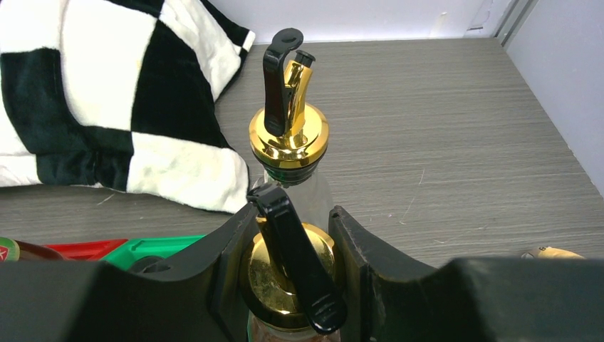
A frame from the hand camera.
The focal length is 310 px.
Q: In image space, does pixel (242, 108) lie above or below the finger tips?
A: above
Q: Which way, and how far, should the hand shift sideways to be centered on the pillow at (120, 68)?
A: left: 0.185 m
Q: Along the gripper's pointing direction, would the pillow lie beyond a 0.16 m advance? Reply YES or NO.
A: YES
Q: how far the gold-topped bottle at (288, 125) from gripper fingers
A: about 0.049 m
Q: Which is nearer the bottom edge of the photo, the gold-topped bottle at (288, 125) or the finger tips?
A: the finger tips
